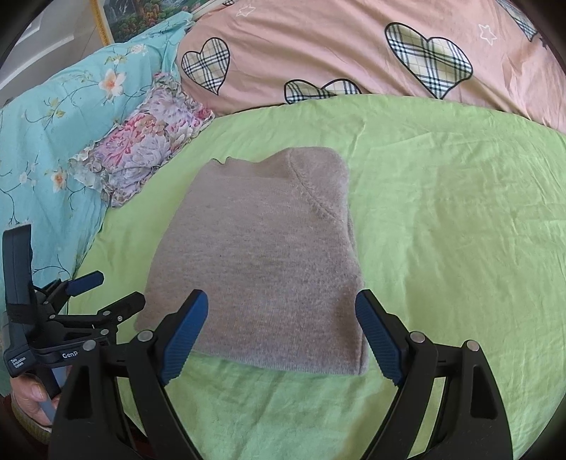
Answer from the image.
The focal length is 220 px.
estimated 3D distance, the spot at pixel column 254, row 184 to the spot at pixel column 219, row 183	5.0 cm.
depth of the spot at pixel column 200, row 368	16.9 cm.
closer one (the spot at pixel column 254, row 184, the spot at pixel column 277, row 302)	The spot at pixel column 277, row 302.
